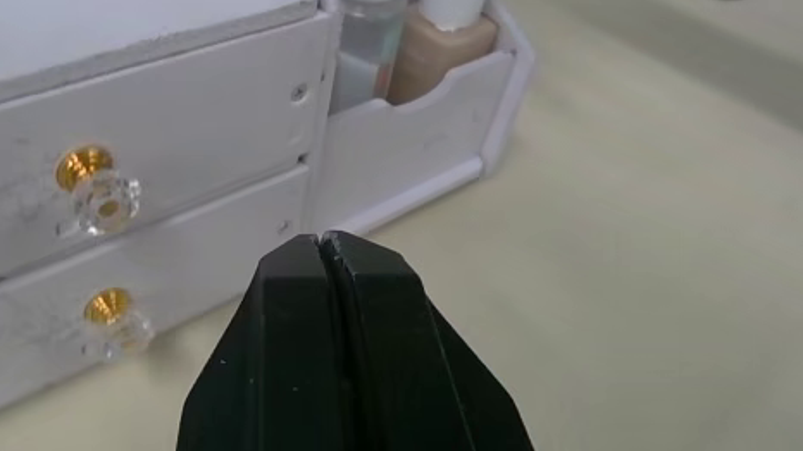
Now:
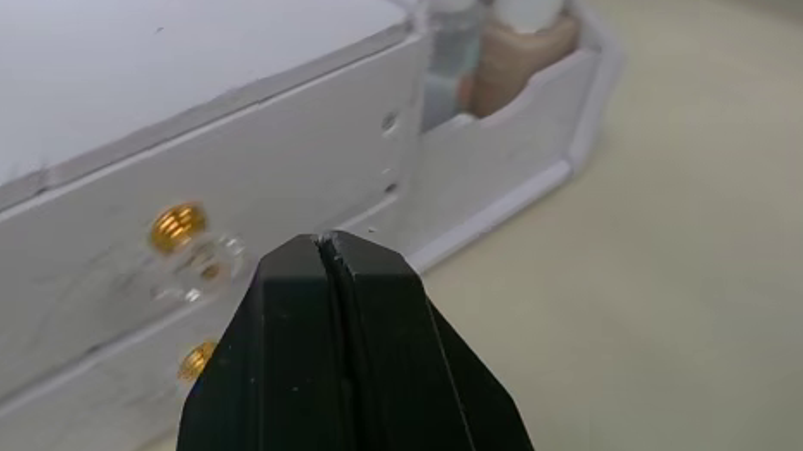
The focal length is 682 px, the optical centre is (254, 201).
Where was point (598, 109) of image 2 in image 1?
[511, 110]
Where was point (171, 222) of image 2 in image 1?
[78, 162]
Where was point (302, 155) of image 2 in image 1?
[211, 113]
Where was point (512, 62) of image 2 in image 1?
[432, 57]
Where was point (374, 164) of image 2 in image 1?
[283, 132]
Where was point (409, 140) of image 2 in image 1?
[319, 113]
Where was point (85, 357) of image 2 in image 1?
out of view
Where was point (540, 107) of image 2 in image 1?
[454, 101]
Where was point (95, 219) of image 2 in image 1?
[2, 148]
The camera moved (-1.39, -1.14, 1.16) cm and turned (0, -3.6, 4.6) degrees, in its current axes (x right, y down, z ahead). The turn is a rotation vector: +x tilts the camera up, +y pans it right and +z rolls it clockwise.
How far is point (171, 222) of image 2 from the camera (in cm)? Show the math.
Same point in image 1: (78, 162)
Lens distortion: small
Corrected for the turn = (78, 162) rotated by (0, 3.6, -4.6) degrees = (120, 175)
Shift in x = 120 - 171 = -51 px
Pixels from centre = 120 - 254 = -134 px
Depth = (focal length * move right - pixels from centre * move ahead) / shift = (682 * (-1.39) - (-134) * 1.16) / (-51) = (-947.98 - (-155.44)) / (-51) = -792.54 / (-51) = 15.5 cm
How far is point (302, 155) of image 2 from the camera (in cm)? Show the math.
Same point in image 1: (211, 113)
Lens distortion: small
Corrected for the turn = (211, 113) rotated by (0, 3.6, -4.6) degrees = (247, 115)
Shift in x = 247 - 302 = -55 px
Pixels from centre = 247 - 254 = -7 px
Depth = (focal length * move right - pixels from centre * move ahead) / shift = (682 * (-1.39) - (-7) * 1.16) / (-55) = (-947.98 - (-8.12)) / (-55) = -939.86 / (-55) = 17.1 cm
